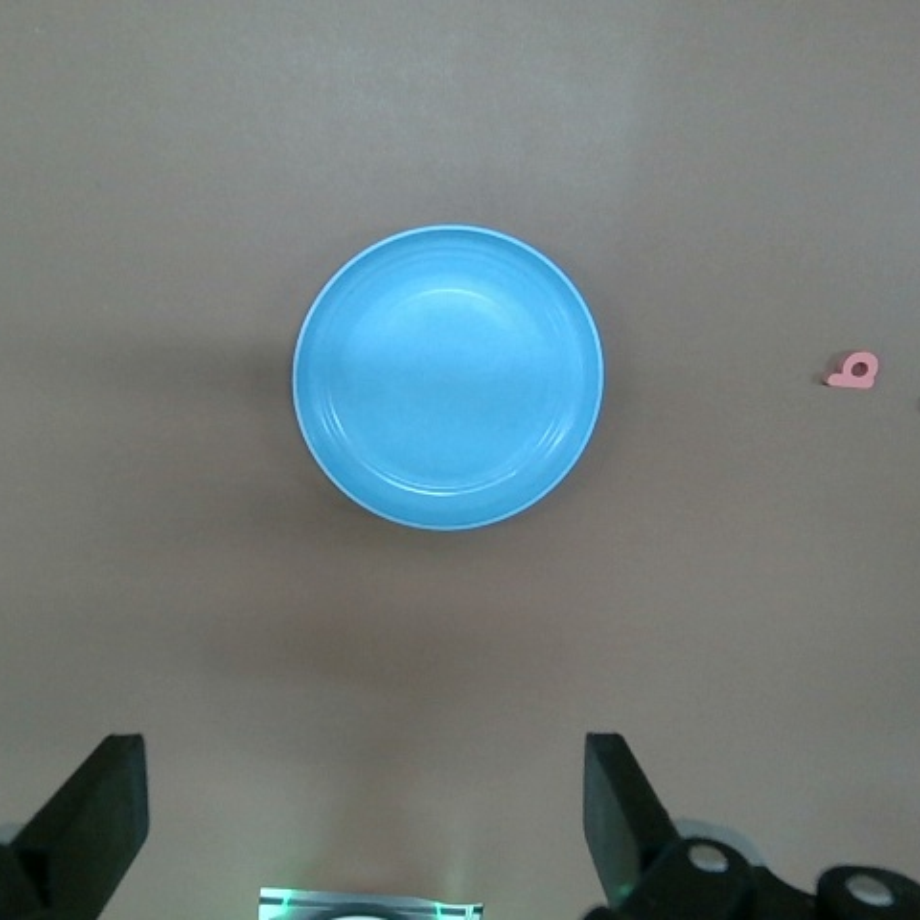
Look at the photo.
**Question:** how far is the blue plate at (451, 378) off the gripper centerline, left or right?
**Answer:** right: 3.4 centimeters

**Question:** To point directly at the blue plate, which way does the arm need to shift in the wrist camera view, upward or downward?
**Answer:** up

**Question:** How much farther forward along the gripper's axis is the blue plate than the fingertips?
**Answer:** 33.6 centimeters

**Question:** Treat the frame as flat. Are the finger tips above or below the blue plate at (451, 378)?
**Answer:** below

